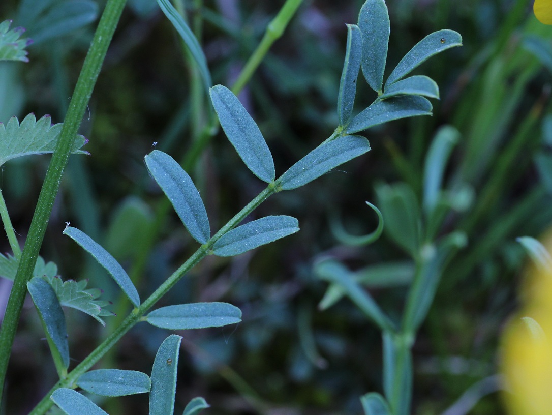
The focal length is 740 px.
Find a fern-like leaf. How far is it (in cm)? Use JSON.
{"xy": [79, 297], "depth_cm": 8.6}
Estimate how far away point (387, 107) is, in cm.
8.4
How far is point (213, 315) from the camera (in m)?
0.086
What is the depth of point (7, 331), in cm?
8.4
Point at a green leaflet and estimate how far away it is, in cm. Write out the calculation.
Pixel: (349, 74)
Edge pixels: (342, 125), (356, 25)
Span in the image = sqrt((356 - 342)**2 + (125 - 25)**2) = 101 px
True span ~ 1.1 cm
Depth = focal length * true span / span in the image = 740 * 1.1 / 101 = 8.1 cm
